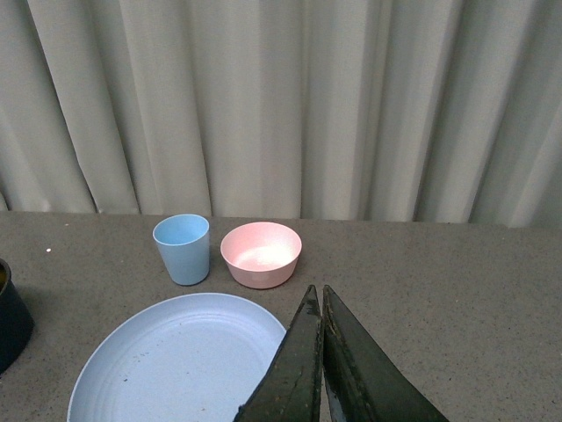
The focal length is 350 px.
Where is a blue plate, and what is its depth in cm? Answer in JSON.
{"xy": [175, 352], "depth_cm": 40.6}
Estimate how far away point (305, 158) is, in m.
0.633
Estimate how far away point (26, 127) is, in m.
0.588
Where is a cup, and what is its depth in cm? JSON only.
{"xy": [182, 248], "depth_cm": 46.1}
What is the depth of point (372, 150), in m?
0.632
